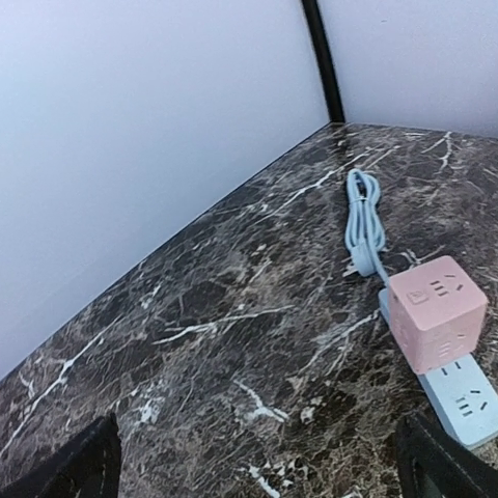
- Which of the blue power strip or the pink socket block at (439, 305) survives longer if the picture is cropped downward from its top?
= the blue power strip
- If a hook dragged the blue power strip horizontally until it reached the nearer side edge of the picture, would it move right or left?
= right
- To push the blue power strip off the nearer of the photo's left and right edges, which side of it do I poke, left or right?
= left
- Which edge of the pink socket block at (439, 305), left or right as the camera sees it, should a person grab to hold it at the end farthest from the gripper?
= right
